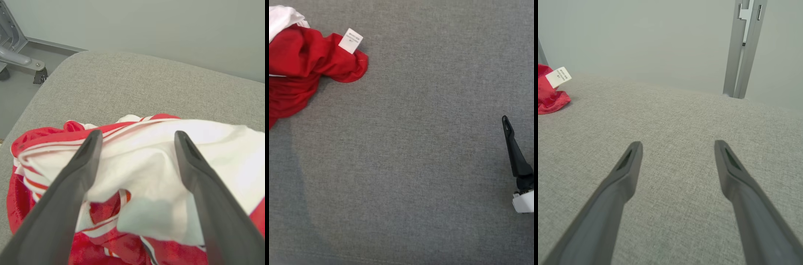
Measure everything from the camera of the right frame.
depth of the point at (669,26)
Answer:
About 603 millimeters from the camera.
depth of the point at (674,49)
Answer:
About 639 millimeters from the camera.
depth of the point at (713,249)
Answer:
About 120 millimeters from the camera.
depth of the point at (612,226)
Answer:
About 67 millimeters from the camera.
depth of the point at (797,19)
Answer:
About 441 millimeters from the camera.
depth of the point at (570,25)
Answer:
About 790 millimeters from the camera.
